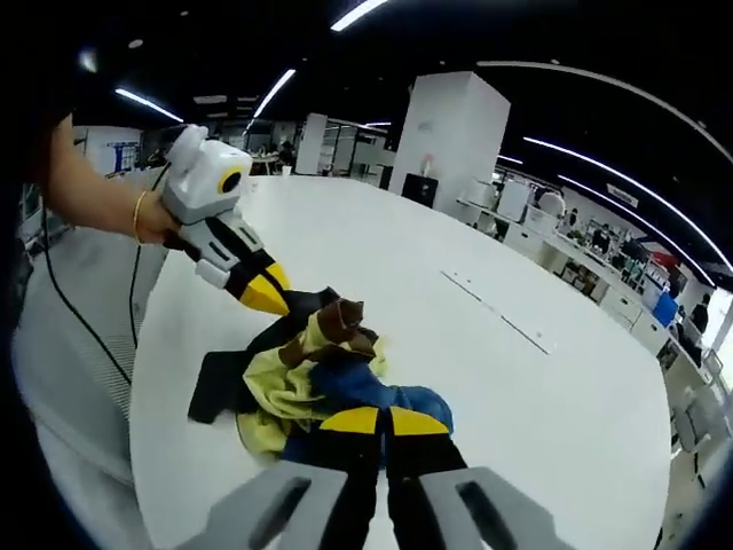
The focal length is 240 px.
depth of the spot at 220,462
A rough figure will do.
13 centimetres.
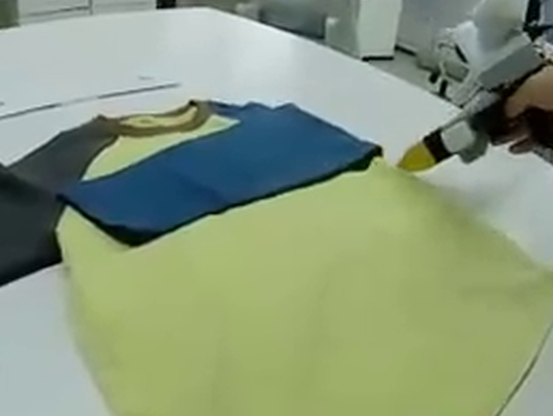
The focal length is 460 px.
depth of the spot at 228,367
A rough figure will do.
23 centimetres.
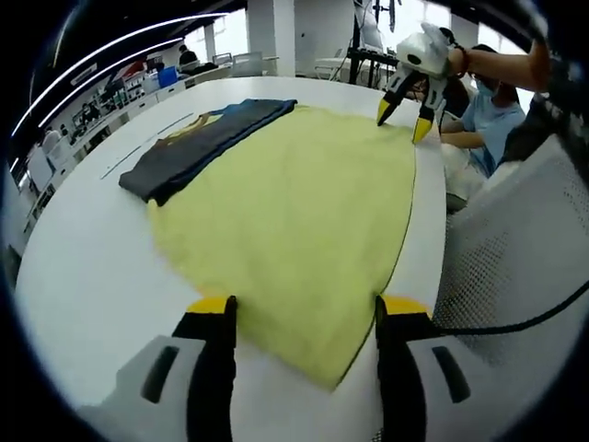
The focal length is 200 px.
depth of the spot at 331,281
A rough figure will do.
13 centimetres.
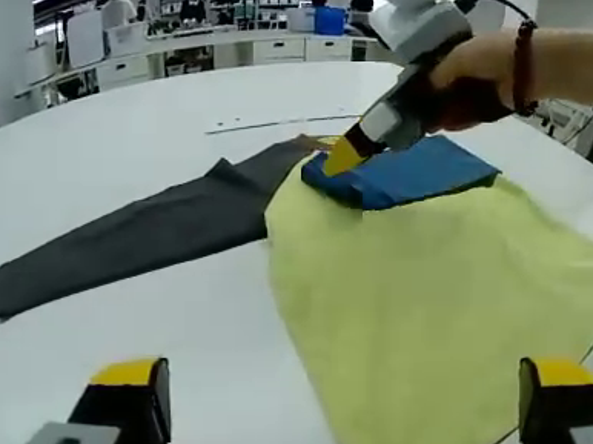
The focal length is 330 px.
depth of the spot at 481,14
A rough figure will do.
316 centimetres.
